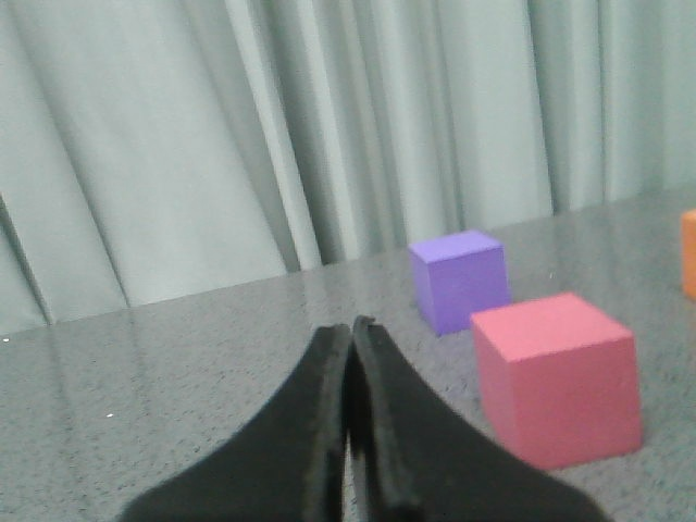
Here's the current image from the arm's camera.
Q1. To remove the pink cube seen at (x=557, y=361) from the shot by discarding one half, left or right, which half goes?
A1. right

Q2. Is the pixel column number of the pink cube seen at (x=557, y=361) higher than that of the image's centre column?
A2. yes

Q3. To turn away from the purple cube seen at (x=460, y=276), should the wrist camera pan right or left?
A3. left

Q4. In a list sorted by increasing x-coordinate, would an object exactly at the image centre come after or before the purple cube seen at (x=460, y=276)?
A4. before

